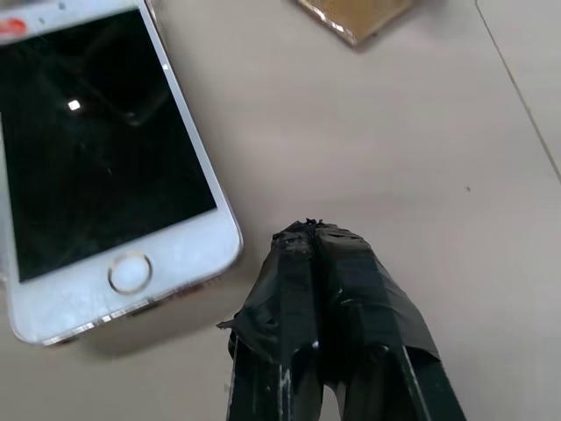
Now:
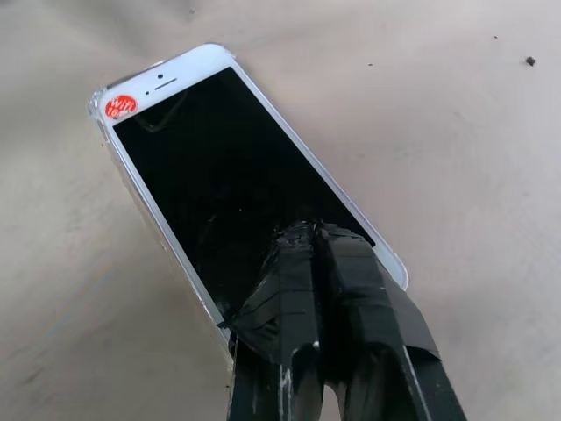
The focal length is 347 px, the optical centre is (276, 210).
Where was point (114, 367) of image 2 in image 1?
out of view
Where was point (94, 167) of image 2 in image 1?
out of view
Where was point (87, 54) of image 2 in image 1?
out of view
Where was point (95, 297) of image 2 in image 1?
out of view
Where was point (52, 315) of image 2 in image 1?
out of view
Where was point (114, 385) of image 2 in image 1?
out of view
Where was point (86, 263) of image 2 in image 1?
out of view
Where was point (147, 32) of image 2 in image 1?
out of view
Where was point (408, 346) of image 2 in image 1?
on the gripper
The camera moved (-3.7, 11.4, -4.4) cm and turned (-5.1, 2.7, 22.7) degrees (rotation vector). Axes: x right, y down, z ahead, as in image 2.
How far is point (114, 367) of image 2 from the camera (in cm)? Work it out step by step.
In image 1: out of view, so can't triangulate
Depth by eye ~ 9.6 cm
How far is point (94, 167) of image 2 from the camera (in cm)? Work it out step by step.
In image 1: out of view, so can't triangulate
Depth by eye ~ 12.0 cm
